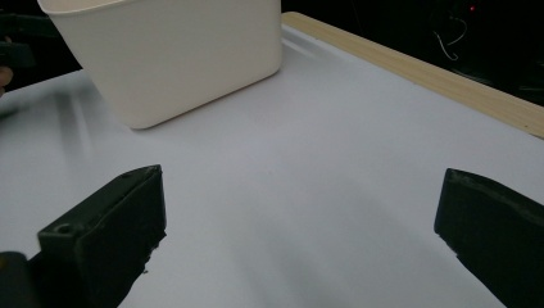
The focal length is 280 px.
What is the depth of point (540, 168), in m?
0.263
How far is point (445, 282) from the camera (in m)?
0.202
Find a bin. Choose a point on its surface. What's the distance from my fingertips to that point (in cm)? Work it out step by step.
Where the fingertips would meet: pixel (293, 170), depth ~ 11.2 cm
Bin: pixel (173, 57), depth ~ 31.0 cm
Forward = object depth - fingertip depth = 31.0 - 11.2 = 19.8 cm
Right of the fingertips ~ -11.8 cm
Down from the fingertips ~ -11.4 cm
Distance = sqrt(forward**2 + right**2 + down**2) = sqrt(19.8**2 + (-11.8)**2 + (-11.4)**2) = 25.7 cm
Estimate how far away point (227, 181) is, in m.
0.286
